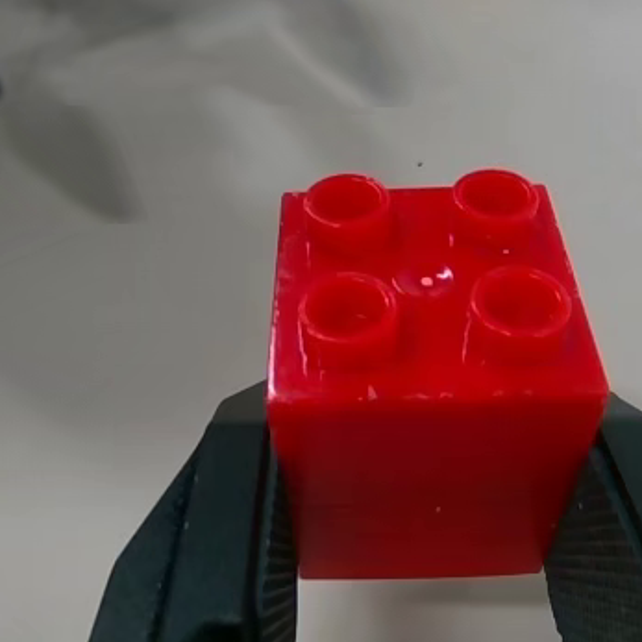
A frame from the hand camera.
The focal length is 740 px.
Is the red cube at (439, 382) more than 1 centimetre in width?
Yes
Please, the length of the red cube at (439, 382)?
~4.6 centimetres
